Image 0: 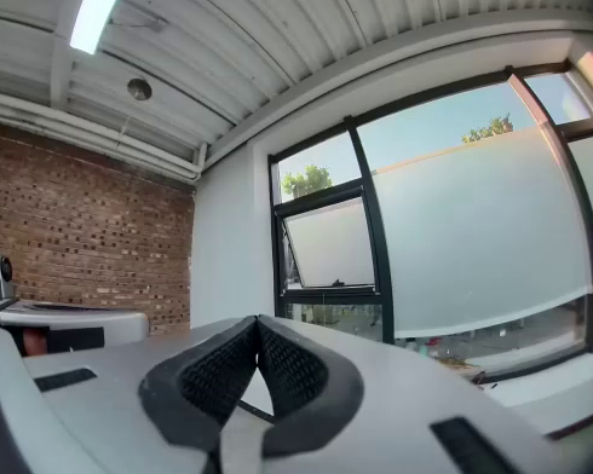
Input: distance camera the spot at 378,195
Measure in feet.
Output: About 4.5ft.
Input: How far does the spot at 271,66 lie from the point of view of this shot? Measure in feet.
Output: About 3.9ft.
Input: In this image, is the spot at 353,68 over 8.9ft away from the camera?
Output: No.
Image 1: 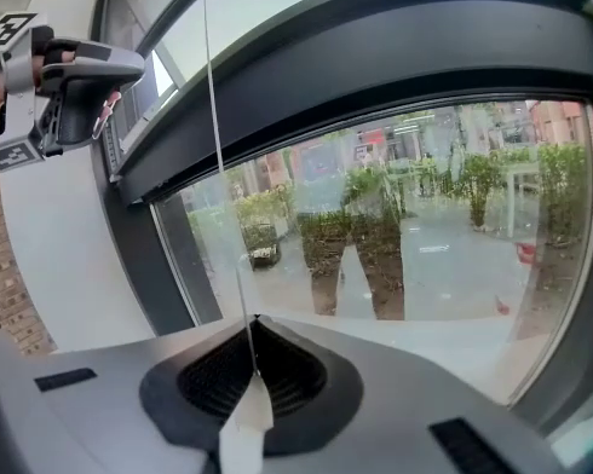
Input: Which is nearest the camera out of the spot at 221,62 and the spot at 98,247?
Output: The spot at 221,62.
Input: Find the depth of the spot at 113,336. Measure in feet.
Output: About 1.0ft.
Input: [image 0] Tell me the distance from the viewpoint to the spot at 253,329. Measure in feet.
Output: About 0.3ft.
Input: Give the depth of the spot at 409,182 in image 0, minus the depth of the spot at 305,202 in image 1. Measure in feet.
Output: 3.3ft.
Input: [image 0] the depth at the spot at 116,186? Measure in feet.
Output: About 4.4ft.
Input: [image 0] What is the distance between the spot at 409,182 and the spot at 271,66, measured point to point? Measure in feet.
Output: About 4.8ft.
